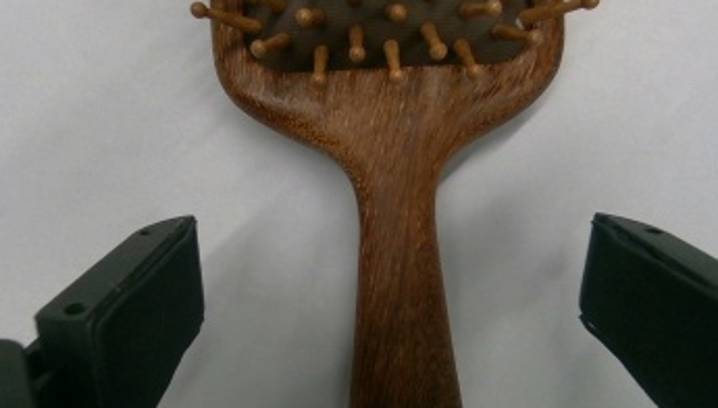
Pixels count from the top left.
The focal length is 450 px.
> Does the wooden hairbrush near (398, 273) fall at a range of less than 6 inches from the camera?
Yes
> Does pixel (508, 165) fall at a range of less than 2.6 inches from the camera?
No
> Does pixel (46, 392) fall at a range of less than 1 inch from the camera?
No
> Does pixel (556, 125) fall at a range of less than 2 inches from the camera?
No
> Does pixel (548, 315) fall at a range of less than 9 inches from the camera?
Yes
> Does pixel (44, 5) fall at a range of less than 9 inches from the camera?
Yes
